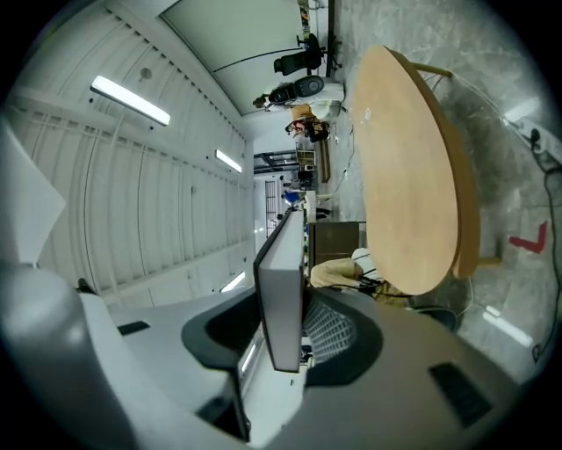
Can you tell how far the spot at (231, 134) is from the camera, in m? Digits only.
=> 3.208
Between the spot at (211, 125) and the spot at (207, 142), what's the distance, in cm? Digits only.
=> 48.7
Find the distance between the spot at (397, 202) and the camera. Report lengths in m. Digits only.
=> 0.337
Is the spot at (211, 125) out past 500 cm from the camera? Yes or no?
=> No
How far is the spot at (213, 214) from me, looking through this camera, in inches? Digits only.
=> 103.3
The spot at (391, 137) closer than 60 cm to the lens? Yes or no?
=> Yes
